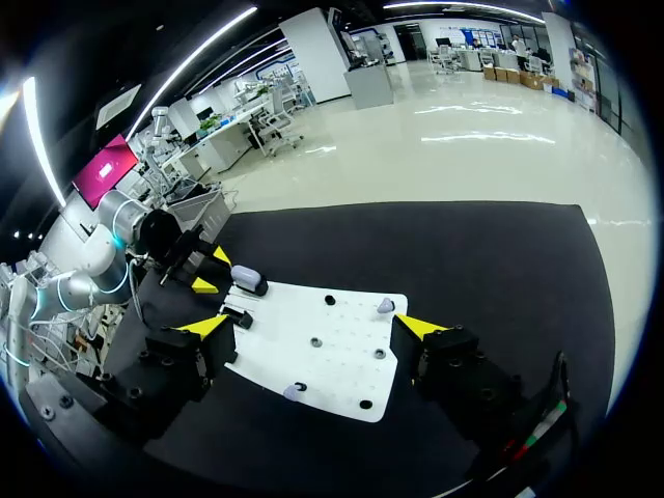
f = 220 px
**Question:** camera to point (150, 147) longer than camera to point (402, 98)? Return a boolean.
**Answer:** False

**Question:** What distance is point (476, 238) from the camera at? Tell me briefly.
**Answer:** That's 0.9 feet.

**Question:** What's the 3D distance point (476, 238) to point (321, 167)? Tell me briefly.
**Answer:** Around 7.1 feet, point to point.

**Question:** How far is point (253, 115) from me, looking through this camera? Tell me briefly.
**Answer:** I'd estimate 9.9 feet.

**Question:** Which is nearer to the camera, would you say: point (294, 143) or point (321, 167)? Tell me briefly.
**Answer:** Point (321, 167) sits closer.

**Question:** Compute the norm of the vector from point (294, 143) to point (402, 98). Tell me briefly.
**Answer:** That's roughly 7.2 feet.

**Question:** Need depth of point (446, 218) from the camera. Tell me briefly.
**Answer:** The camera is 1.0 feet from point (446, 218).

